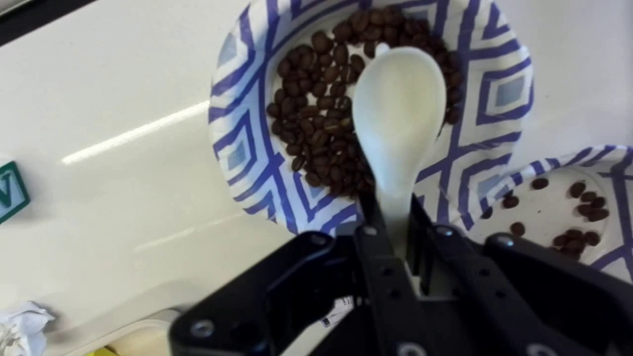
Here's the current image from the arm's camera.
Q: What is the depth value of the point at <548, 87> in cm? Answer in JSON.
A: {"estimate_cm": 20.5}
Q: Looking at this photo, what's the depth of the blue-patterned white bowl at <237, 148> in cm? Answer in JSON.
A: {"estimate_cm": 17.9}
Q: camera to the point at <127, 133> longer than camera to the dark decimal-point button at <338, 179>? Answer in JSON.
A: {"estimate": null}
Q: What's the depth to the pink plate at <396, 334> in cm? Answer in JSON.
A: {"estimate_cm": null}
